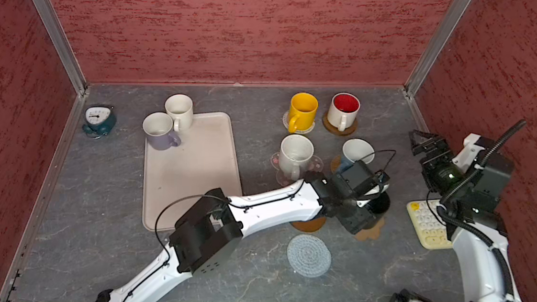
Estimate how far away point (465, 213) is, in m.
0.58
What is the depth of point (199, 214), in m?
0.57
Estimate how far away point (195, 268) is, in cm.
55.0
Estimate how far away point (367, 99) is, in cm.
121.1
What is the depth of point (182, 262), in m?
0.57
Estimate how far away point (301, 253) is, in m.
0.87
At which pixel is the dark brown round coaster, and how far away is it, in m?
(325, 122), 1.125 m
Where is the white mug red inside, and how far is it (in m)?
(344, 107), 1.091 m
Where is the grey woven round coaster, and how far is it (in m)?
(307, 256), 0.862 m
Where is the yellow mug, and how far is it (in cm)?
(303, 106), 109.0 cm
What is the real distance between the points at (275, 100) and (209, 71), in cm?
25.4
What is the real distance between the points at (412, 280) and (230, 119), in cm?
65.2
